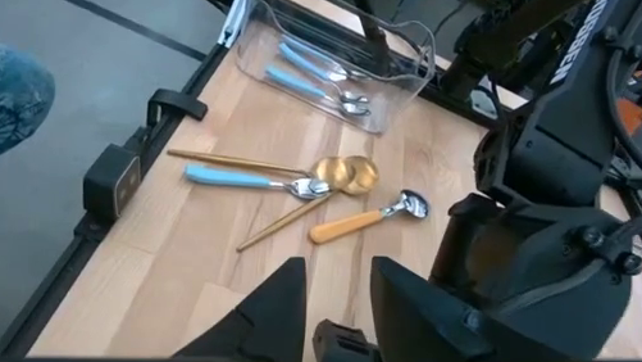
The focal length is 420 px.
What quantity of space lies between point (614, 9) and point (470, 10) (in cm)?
383.4

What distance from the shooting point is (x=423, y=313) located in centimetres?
7.3

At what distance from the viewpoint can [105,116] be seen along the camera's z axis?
1502 millimetres

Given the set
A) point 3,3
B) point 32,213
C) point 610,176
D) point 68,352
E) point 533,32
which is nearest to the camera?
point 68,352

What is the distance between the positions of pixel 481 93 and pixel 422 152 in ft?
0.754

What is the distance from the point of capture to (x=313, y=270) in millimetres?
397

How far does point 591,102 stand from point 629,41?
4.8 centimetres

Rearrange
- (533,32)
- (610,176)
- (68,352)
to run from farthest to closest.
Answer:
(610,176)
(533,32)
(68,352)

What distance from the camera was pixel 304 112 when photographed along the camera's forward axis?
55.5 centimetres

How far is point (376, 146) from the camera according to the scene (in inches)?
22.30

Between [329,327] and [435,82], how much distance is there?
0.533 meters

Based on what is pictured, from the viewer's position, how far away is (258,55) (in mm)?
584

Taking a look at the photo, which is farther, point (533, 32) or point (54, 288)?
point (533, 32)

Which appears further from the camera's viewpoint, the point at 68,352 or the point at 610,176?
the point at 610,176

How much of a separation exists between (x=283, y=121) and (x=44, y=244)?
38.56 inches

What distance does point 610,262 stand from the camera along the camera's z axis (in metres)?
0.221

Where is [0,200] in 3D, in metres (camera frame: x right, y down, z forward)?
(-0.935, 0.057, 1.142)

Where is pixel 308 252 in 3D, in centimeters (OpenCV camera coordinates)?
(-1.3, 7.1, 40.8)

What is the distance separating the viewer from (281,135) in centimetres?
50.6

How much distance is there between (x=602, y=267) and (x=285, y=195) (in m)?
0.292

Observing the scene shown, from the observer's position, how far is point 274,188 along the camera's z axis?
44.5 cm

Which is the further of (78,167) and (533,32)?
(78,167)

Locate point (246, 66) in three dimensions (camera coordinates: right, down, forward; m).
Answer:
(-0.102, -0.155, 0.563)
